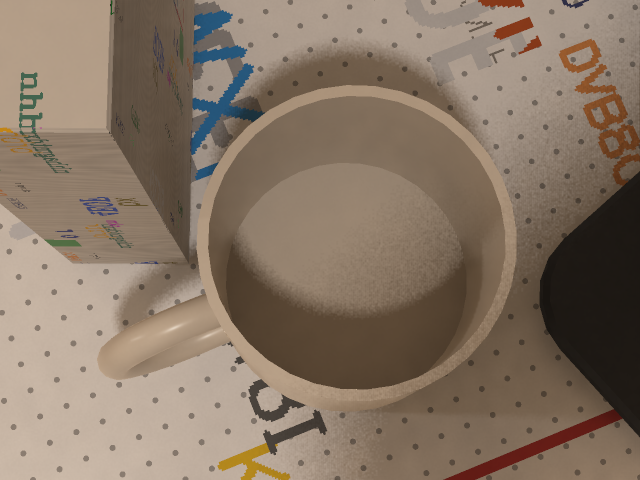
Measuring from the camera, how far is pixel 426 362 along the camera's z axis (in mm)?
421

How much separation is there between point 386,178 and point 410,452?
0.089 meters

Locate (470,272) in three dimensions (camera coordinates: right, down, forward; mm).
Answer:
(48, 10, 415)

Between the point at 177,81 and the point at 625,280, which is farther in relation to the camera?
the point at 625,280

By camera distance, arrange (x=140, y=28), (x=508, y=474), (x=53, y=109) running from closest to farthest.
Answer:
(x=53, y=109) → (x=140, y=28) → (x=508, y=474)

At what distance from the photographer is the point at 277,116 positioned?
34.9 cm

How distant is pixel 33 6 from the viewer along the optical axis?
256 mm

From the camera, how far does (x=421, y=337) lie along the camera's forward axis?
1.384 feet

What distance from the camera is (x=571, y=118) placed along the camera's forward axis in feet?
1.438

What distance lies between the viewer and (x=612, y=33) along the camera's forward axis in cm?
44.3

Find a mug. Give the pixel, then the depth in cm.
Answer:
(341,253), 42.6 cm

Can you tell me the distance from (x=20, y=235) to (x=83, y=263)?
0.023 m

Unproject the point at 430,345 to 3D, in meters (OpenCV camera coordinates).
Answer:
(0.035, 0.034, 0.421)

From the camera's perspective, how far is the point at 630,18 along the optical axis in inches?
17.49

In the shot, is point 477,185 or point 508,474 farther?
point 508,474

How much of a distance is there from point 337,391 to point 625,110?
0.163 metres

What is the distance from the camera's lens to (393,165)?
1.379 ft
